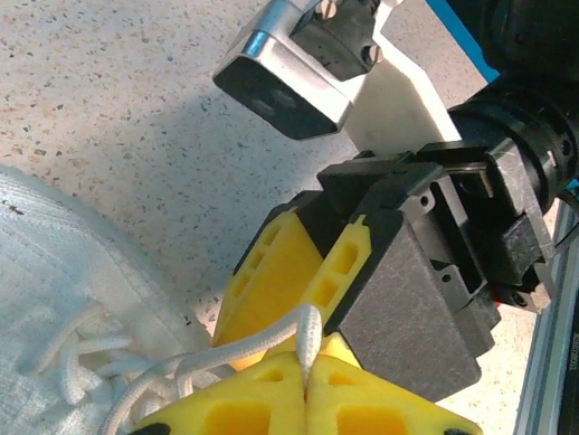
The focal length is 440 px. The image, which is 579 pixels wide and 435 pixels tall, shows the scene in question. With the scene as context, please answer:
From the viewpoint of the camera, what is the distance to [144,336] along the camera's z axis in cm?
16.8

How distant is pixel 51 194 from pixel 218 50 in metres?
0.16

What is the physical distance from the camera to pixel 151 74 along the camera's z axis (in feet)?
0.84

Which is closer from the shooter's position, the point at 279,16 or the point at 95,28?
the point at 279,16

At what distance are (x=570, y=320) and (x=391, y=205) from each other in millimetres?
416

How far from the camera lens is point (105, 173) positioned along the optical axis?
8.62 inches

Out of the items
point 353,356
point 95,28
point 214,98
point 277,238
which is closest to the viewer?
point 353,356

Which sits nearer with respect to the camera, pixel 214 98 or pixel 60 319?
pixel 60 319

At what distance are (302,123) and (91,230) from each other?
99 mm

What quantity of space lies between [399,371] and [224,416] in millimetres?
62

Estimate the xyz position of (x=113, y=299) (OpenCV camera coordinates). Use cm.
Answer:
(-6.8, 3.1, 16.8)

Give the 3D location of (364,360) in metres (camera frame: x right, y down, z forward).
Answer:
(0.020, 0.037, 0.113)

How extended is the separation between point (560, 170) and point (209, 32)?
233mm

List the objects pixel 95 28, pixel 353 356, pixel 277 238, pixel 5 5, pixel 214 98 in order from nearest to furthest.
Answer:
pixel 353 356 < pixel 277 238 < pixel 5 5 < pixel 95 28 < pixel 214 98

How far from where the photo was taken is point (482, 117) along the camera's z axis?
167 mm

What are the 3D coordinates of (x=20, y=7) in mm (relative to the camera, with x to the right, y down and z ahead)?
(-139, -109, 227)

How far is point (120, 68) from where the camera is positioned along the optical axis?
0.811ft

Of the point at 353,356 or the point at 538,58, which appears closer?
the point at 353,356

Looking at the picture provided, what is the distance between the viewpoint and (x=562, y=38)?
0.475ft

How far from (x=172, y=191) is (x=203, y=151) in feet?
0.12

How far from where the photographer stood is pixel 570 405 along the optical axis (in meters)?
0.36

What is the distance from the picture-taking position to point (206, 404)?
0.231 ft

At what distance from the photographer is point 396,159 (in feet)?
0.51
